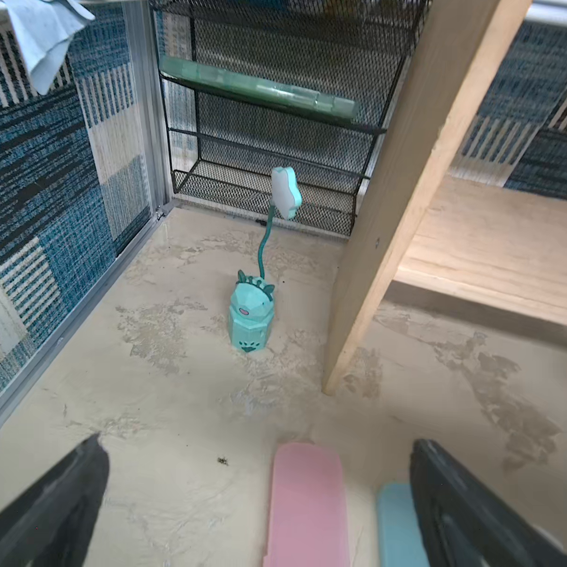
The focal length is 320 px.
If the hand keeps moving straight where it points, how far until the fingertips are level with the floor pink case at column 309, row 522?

about 11.5 cm

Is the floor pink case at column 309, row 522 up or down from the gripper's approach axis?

down

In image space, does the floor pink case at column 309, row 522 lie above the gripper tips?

no

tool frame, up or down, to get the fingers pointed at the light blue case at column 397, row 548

down

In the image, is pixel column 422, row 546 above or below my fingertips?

below

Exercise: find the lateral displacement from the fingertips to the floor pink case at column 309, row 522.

4.8 cm right

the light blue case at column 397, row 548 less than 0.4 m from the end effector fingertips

yes

